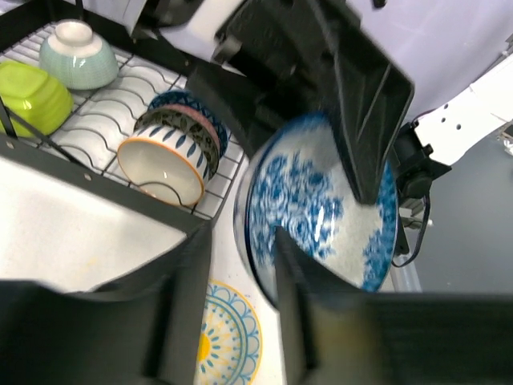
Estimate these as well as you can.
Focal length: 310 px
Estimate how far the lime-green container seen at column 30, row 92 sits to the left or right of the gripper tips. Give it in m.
0.277 metres to the left
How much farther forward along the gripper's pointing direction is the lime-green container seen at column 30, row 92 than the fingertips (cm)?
25.8 centimetres
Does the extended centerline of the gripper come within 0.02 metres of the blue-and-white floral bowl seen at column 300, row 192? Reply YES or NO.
NO
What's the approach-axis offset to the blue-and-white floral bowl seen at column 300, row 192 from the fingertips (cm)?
3.3 centimetres
